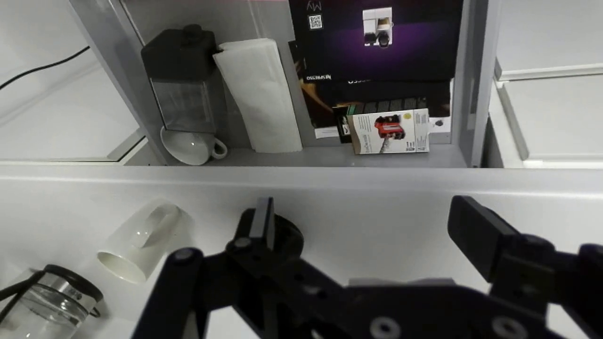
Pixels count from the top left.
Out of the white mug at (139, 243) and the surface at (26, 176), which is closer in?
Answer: the white mug at (139, 243)
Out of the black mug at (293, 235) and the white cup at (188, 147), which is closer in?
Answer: the black mug
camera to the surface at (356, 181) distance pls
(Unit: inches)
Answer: approximately 13.7 in
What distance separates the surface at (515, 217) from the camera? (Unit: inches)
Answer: approximately 11.9 in
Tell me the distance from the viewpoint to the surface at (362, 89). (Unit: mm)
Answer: approximately 473 mm
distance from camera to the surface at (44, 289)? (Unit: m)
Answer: approximately 0.791 m
